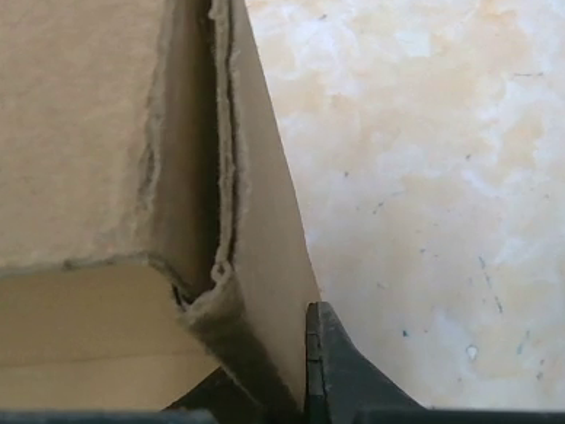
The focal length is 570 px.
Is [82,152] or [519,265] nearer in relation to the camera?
[82,152]

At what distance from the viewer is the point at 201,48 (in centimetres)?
8.0

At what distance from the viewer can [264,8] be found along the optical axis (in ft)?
1.001

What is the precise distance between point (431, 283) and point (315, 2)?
160 mm

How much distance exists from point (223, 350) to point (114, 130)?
0.094 feet

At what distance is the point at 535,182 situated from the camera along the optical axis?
0.232 meters

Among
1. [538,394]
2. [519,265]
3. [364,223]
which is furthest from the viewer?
[364,223]

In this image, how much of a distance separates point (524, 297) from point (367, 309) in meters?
0.061

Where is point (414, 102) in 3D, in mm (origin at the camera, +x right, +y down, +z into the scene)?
(60, -50, 261)

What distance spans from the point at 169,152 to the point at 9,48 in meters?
0.027

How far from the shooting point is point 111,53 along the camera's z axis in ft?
0.229

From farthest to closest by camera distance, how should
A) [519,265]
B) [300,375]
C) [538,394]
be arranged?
[519,265], [538,394], [300,375]

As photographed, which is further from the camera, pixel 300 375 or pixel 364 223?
pixel 364 223

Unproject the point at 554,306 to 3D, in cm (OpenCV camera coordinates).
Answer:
(10.4, 3.6, 21.1)

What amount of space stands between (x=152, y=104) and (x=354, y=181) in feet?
0.634

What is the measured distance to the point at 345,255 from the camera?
0.784ft

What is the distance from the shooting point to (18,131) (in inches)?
2.58

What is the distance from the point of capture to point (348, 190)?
0.251 metres

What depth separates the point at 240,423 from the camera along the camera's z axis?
0.240 feet

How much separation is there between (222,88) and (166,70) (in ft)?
0.039

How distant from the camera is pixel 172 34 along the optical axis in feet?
0.234

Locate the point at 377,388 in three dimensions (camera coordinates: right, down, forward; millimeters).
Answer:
(15, 28, 88)

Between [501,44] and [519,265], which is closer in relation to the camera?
[519,265]
